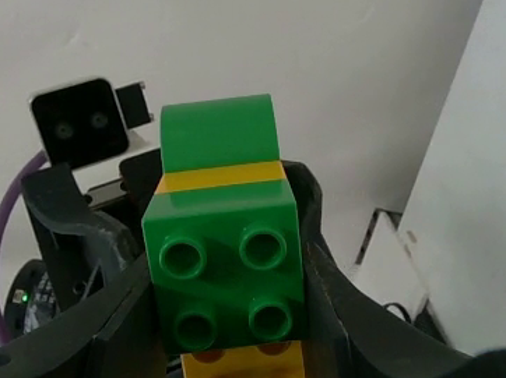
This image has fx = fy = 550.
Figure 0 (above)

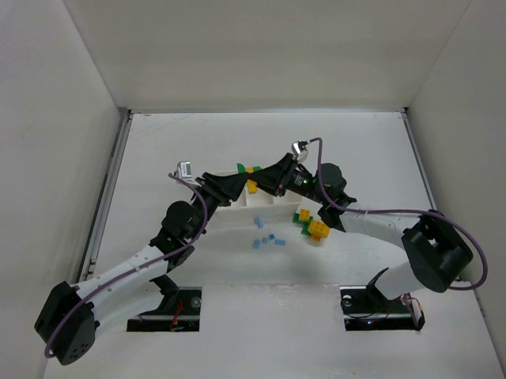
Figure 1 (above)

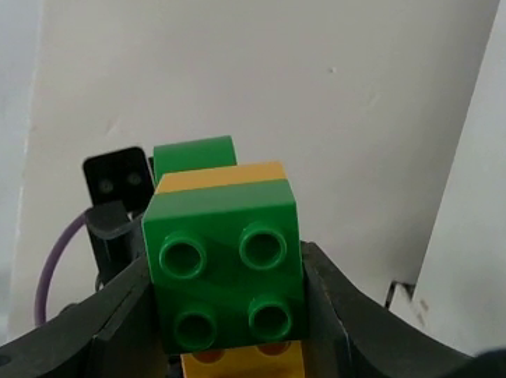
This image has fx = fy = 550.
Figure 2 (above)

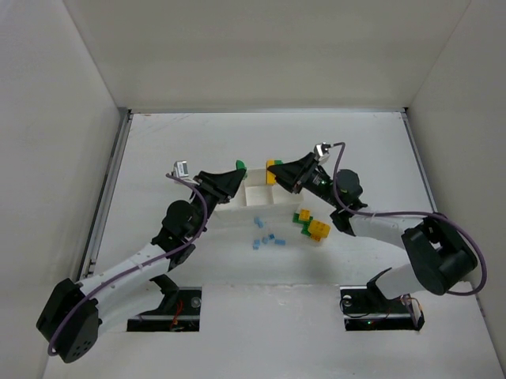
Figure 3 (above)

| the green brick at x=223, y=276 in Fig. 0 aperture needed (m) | 0.03 |
